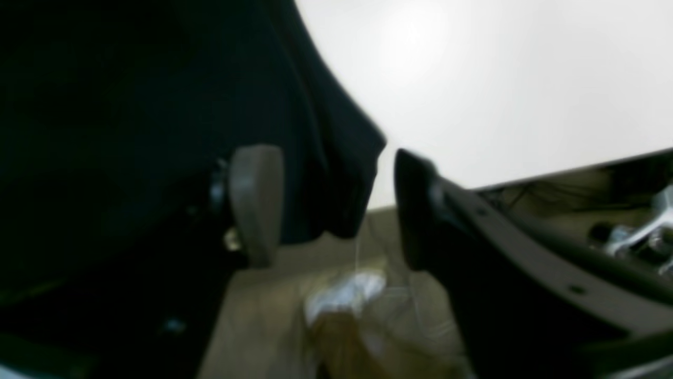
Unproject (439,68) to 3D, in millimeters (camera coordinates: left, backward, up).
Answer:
(-51, -144, 61)

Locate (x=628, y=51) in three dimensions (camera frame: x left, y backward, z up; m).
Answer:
(-0.171, -0.166, 0.081)

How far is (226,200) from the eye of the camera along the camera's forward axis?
81 millimetres

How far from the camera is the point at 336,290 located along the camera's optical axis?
3.285 ft

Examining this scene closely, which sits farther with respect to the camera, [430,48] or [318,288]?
[318,288]

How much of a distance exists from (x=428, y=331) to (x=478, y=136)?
1.25 m

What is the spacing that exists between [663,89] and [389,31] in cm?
18.9

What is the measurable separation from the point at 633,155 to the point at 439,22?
0.17m

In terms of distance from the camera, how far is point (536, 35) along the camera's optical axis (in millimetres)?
151

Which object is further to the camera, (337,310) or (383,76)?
(337,310)

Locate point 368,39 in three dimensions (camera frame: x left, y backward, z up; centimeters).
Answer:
(-1.4, -13.2, 6.9)

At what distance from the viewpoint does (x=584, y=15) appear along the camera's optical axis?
15.4cm

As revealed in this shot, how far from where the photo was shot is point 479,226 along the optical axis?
70 mm

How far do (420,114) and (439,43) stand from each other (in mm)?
34

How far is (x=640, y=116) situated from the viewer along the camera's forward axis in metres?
0.18

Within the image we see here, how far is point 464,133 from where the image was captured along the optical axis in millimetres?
157

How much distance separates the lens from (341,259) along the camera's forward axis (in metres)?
1.02

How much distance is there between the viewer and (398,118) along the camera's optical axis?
0.15 meters

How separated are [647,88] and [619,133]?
32 mm

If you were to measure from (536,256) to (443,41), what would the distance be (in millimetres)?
118
